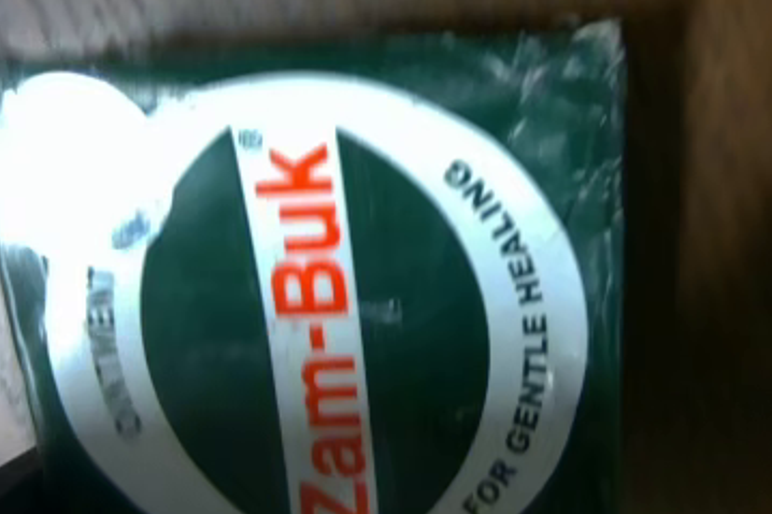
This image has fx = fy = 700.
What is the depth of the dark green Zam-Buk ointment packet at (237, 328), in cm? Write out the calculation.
True span ≈ 6.2 cm
Edges: (17, 342), (621, 306)
Span in pixels = √((621 − 17)² + (342 − 306)²) = 605 px
Distance from the camera = focal length × true span ÷ span in pixels = 700 × 6.2 ÷ 605 = 7.2 cm
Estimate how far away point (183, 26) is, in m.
0.085
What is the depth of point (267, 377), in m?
0.071
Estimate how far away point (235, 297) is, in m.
0.070
